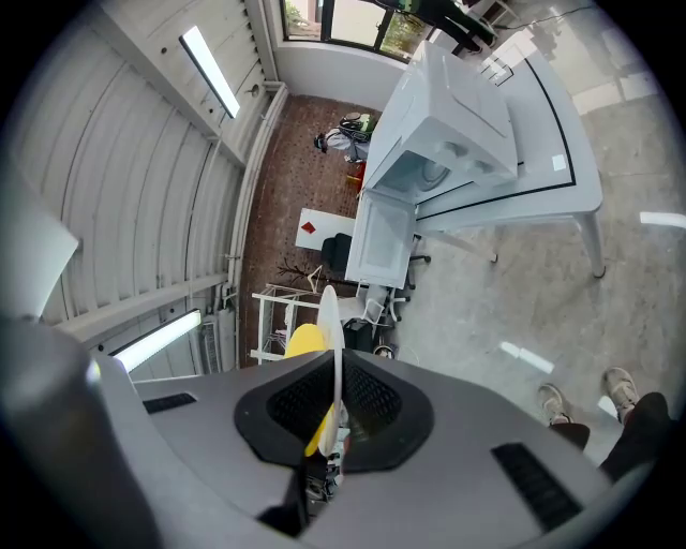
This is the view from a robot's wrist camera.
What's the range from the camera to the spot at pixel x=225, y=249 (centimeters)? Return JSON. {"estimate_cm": 272.3}
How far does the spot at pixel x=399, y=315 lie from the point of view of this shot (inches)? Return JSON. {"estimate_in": 81.9}
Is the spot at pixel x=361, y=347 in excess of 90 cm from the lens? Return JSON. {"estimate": true}
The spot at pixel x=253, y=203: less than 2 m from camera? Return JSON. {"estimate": false}
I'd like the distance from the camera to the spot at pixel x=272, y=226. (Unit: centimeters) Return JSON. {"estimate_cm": 278.6}
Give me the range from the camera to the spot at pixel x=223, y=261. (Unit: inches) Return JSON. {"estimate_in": 108.0}
